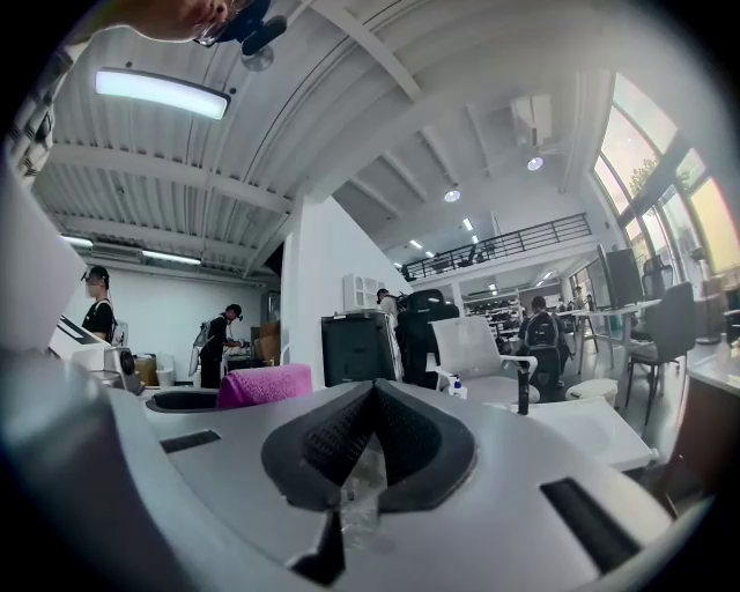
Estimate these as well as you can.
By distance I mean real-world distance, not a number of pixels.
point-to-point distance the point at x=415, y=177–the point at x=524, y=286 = 553 cm
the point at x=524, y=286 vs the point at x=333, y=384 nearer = the point at x=333, y=384
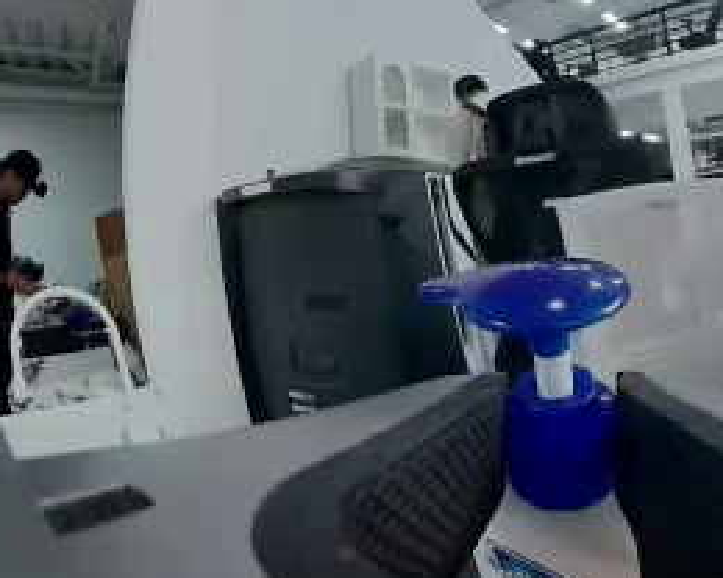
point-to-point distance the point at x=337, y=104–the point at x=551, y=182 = 198 cm
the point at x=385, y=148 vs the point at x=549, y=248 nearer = the point at x=549, y=248
